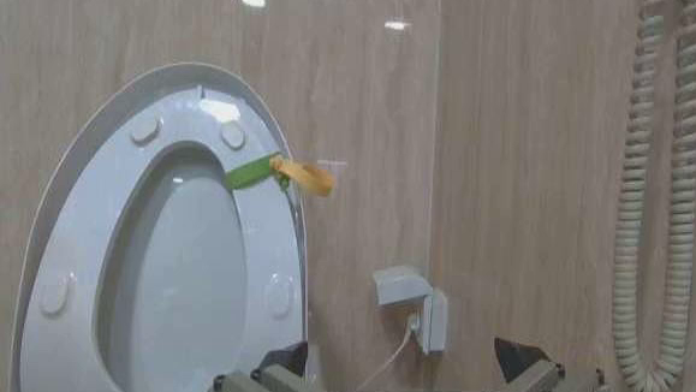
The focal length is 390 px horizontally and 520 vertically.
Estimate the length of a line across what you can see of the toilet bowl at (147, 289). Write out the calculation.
Physical size ≈ 38.1 cm
Opposite edges: (19, 289), (304, 289)
Size in pixels = 304 - 19 = 285 px
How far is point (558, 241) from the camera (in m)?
0.480
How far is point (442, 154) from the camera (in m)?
0.919
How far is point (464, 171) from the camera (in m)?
0.783
